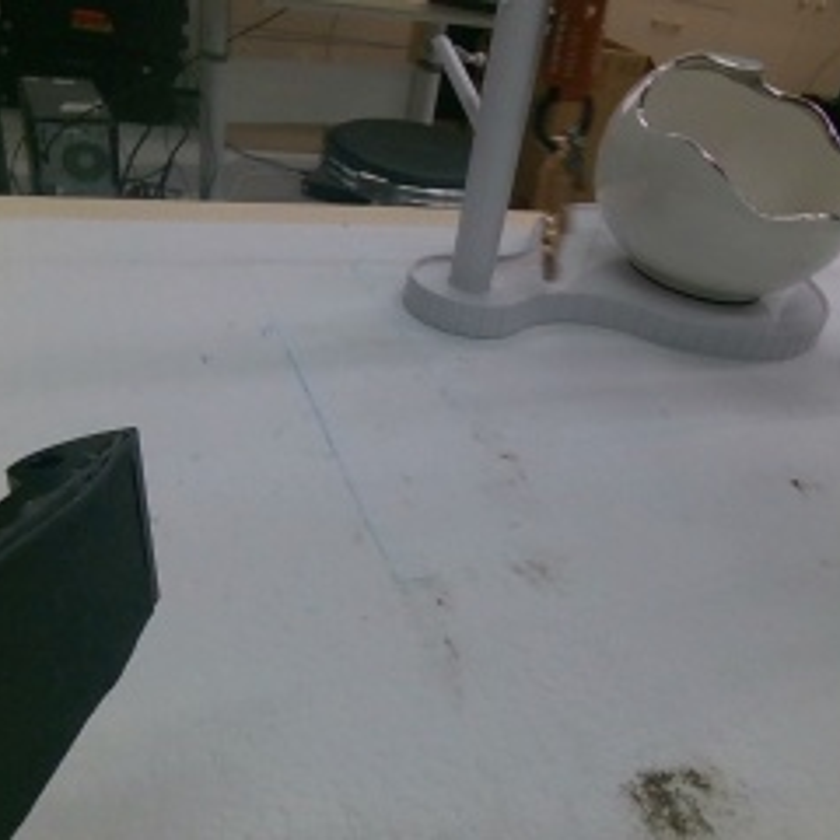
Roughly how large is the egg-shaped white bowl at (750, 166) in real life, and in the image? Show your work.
Actual size ≈ 12.4 cm
Edges: (621, 108), (828, 264)
Apparent size = √((828 - 621)² + (264 - 108)²) = 259 px
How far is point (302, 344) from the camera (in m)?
0.317
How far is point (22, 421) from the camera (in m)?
0.247
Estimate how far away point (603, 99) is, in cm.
226.6
